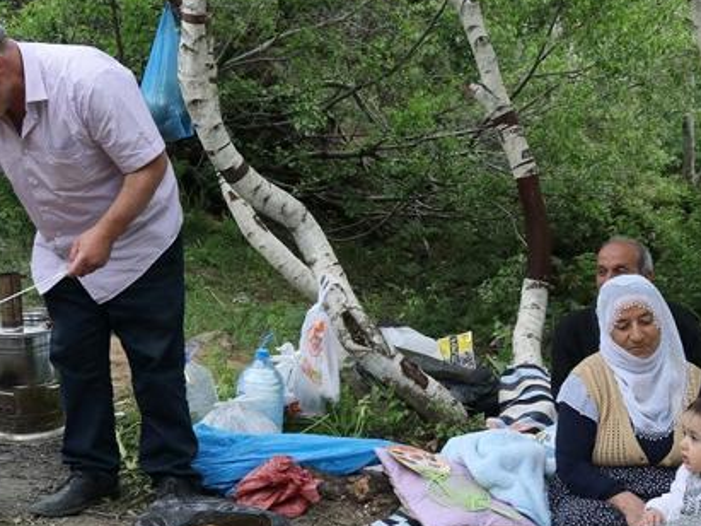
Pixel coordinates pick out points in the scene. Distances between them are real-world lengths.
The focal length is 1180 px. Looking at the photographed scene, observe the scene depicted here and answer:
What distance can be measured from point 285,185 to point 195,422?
17.8ft

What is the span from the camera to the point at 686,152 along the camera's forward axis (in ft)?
49.7

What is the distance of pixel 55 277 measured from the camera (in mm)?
4302

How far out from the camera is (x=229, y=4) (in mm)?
8695

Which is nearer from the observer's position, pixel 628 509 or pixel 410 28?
pixel 628 509

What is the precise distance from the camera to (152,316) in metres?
4.35

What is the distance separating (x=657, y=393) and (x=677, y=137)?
37.7 ft

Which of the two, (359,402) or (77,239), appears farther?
(359,402)

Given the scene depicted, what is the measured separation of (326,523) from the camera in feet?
15.6

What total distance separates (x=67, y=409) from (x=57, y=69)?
4.51 feet

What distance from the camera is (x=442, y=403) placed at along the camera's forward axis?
5.72m

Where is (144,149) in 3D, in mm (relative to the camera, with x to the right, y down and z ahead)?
(-698, -383, 4003)

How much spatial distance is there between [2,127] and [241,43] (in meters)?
5.90

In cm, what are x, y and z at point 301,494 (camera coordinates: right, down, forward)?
(-20, 95, 483)

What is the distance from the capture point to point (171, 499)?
413 centimetres

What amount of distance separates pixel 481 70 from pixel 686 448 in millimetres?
3136

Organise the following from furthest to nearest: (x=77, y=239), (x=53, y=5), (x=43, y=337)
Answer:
(x=53, y=5) > (x=43, y=337) > (x=77, y=239)

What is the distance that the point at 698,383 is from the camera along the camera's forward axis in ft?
14.9

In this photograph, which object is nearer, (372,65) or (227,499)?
(227,499)

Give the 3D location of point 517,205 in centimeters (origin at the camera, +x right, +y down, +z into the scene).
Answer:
(145, -50, 1036)

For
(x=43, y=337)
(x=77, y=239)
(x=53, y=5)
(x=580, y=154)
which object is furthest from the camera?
(x=580, y=154)

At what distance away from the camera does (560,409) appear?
14.7 feet

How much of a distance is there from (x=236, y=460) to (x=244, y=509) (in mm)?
952
